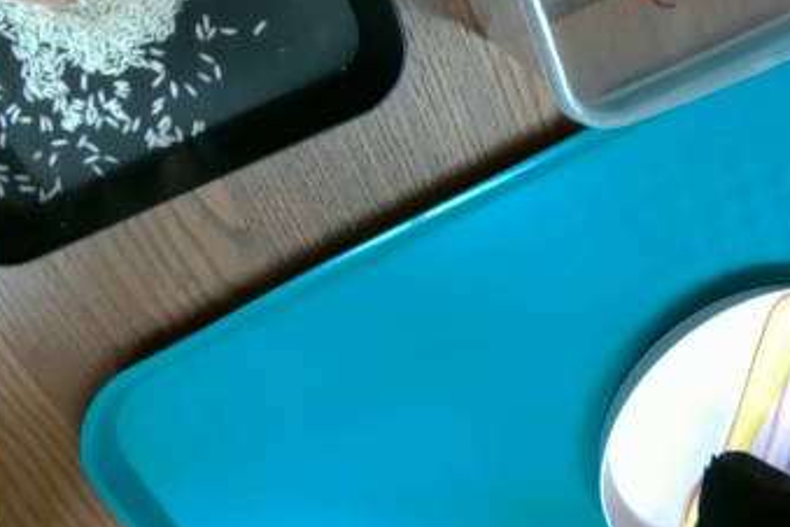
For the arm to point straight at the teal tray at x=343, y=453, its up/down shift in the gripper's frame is 8.1 in down.
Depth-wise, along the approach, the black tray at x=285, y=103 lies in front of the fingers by 9.1 in.
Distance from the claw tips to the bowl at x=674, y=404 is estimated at 14.2 in.
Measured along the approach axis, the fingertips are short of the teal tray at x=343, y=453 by 8.7 in.
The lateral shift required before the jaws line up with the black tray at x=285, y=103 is 0.9 in to the left.
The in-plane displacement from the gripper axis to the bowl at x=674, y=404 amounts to 6.9 in to the right and 7.7 in down.
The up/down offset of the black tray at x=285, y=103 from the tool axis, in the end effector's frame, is 1.0 in down.
